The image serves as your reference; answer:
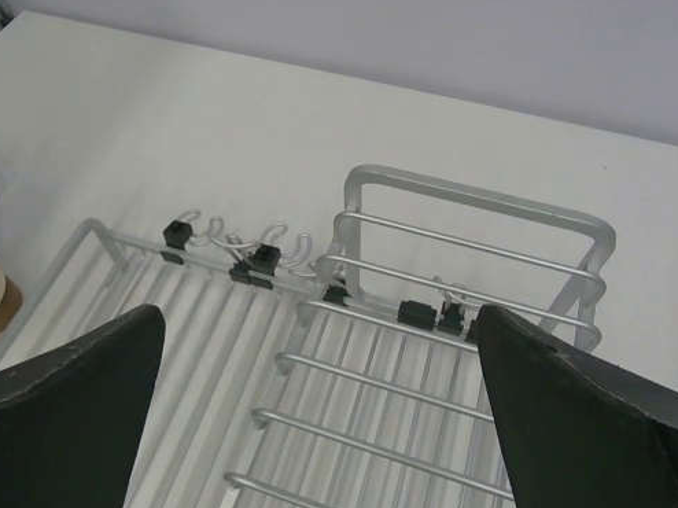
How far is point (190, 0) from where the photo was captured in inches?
27.70

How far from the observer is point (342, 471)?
447 mm

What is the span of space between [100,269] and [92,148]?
181 millimetres

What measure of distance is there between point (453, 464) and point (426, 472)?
0.078ft

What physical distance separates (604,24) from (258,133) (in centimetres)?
40.2

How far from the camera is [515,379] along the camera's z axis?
0.391ft

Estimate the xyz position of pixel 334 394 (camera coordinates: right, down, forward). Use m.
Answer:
(-0.004, 0.125, 0.483)

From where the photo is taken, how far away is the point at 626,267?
1.796 feet

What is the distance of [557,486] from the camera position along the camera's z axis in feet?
0.32

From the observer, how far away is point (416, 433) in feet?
1.52

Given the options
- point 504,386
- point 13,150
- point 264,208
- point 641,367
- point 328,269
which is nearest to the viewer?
point 504,386

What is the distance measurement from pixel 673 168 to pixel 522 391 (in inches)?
24.47

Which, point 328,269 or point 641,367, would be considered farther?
point 641,367

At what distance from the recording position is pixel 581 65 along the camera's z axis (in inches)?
23.56

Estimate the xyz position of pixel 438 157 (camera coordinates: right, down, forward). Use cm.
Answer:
(11.7, -11.4, 63.3)

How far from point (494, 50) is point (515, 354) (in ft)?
1.90

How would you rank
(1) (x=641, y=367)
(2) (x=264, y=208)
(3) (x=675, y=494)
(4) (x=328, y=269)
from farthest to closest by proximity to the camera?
1. (2) (x=264, y=208)
2. (1) (x=641, y=367)
3. (4) (x=328, y=269)
4. (3) (x=675, y=494)

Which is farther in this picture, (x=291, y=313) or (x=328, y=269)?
(x=291, y=313)

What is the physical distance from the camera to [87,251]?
57.2cm

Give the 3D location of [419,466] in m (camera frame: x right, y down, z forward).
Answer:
(0.063, 0.166, 0.425)

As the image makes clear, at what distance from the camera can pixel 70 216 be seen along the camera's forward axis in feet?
1.97

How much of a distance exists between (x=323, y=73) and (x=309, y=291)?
0.37 metres
